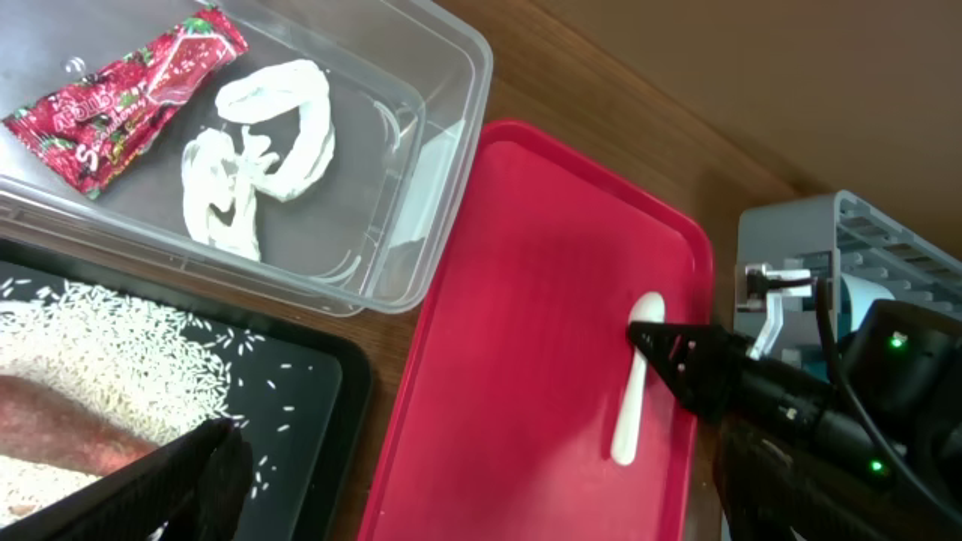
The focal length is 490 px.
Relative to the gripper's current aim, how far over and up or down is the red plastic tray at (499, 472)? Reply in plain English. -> I'd say 1.5cm to the right and 23.3cm down.
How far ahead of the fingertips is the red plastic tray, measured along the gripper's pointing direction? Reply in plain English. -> Something like 20.0cm.
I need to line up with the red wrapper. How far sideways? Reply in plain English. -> Looks like 22.1cm to the left.
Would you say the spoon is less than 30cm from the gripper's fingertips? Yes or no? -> no
